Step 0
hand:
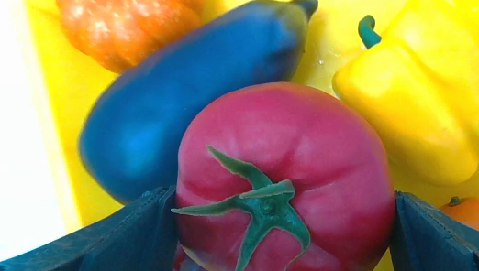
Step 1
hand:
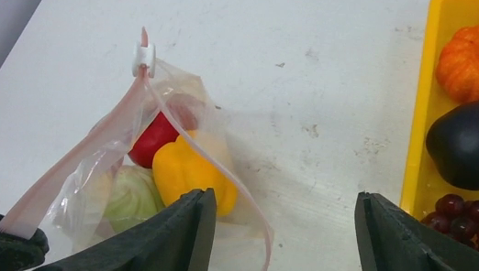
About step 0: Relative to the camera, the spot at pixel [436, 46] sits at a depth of 0.159 metres.
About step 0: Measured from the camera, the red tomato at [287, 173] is 0.119 metres away.
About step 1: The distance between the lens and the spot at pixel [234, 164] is 0.455 metres.
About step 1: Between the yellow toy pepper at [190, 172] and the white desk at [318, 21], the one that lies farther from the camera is the white desk.
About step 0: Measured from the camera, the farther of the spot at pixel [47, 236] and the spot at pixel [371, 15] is the spot at pixel [47, 236].
